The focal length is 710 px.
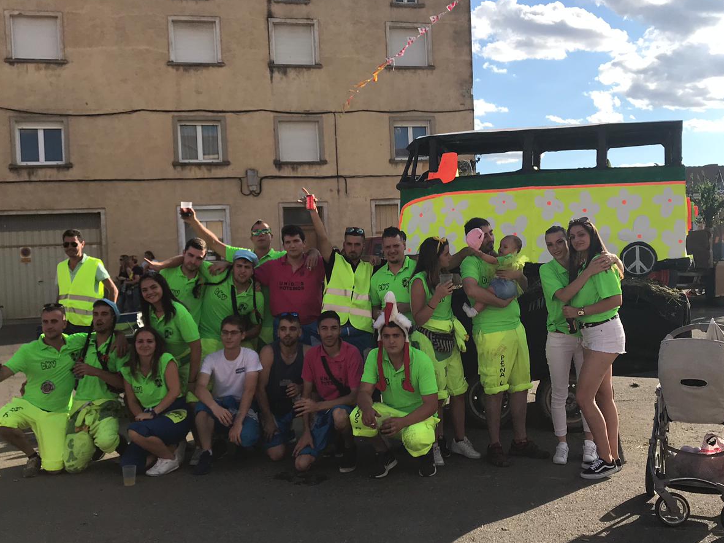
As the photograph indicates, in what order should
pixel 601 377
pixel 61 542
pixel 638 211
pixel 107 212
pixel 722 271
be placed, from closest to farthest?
pixel 61 542 → pixel 601 377 → pixel 638 211 → pixel 722 271 → pixel 107 212

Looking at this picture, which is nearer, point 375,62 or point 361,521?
point 361,521

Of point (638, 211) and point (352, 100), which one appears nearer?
point (638, 211)

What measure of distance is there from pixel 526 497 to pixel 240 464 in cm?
228

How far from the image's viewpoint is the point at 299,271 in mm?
6206

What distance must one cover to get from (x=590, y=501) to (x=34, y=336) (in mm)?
14343

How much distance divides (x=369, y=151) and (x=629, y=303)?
1588 centimetres

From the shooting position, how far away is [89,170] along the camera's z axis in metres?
19.8

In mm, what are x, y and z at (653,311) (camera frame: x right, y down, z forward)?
(2527, 344, 6187)

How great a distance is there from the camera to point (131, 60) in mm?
20028

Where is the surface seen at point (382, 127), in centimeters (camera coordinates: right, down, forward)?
(63, -435, 2156)

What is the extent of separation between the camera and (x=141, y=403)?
223 inches

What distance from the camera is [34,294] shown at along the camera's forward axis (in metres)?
19.7

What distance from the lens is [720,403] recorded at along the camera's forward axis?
425cm

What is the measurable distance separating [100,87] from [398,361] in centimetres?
1737

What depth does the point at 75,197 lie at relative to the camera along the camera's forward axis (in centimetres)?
1975

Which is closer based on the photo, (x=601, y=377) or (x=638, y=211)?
(x=601, y=377)

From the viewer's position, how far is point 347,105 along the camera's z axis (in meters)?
21.3

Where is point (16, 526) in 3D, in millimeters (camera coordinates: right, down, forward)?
(-2153, 1589, 4419)

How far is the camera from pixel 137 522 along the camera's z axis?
14.6 ft

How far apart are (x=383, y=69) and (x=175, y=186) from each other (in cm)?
713

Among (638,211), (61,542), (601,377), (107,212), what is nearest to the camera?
(61,542)

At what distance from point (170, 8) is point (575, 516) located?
64.1 feet
